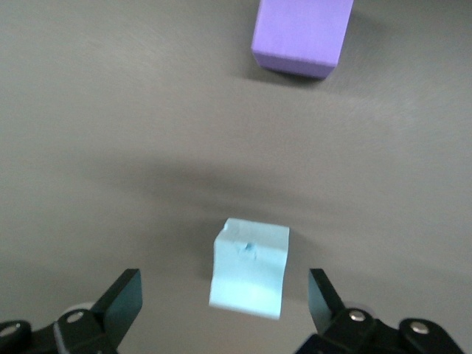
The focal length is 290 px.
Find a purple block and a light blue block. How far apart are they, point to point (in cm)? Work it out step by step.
Purple block: pixel (299, 33), depth ≈ 20.1 cm
Light blue block: pixel (251, 250), depth ≈ 23.0 cm
Gap in the image plane ≈ 16.4 cm
Depth gap = 23.0 - 20.1 = 2.9 cm
Straight-line distance = sqrt(gap in the image plane^2 + depth gap^2) = sqrt(16.4^2 + 2.9^2) = 16.7 cm
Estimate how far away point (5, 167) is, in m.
0.33
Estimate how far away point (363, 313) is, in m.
0.10
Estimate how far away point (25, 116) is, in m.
0.31
